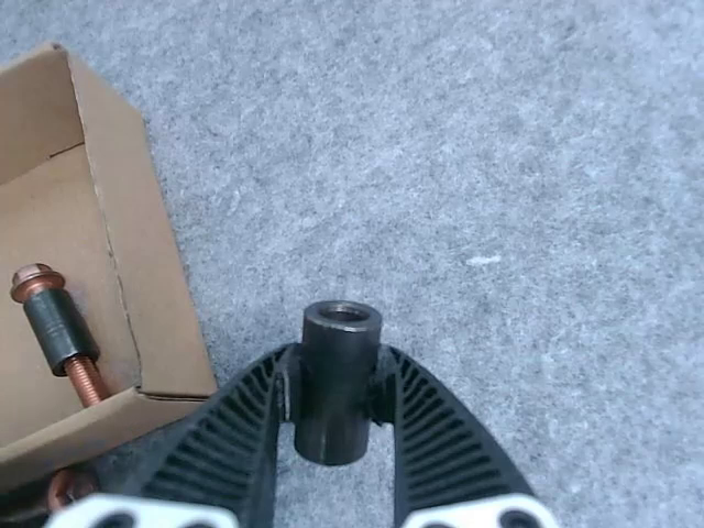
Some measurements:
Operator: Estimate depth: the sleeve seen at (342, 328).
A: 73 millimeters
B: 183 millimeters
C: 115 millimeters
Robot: C
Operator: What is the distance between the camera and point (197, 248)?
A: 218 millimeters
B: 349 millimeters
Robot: A
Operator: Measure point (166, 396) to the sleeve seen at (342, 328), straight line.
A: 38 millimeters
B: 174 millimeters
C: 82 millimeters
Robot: C
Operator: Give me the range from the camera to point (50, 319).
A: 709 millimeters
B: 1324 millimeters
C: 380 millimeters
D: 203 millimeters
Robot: D
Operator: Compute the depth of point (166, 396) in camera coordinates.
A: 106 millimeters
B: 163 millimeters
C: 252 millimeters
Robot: B
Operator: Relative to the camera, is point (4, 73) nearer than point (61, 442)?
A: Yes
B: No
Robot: B
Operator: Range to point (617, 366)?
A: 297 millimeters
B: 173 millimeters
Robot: B
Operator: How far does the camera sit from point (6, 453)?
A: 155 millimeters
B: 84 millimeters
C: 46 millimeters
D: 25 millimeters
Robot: A
